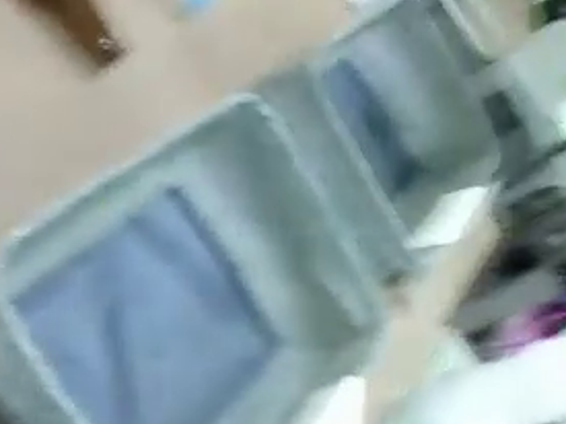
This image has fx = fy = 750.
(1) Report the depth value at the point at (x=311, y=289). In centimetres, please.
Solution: About 60.2 centimetres
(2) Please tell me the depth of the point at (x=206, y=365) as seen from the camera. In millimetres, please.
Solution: About 559 millimetres
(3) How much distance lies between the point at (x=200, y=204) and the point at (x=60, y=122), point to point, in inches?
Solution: About 5.1 inches
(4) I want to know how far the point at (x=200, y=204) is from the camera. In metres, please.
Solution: About 0.595 metres
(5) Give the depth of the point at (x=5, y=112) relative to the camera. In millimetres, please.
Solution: About 532 millimetres
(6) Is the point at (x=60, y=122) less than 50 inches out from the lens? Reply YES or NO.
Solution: YES
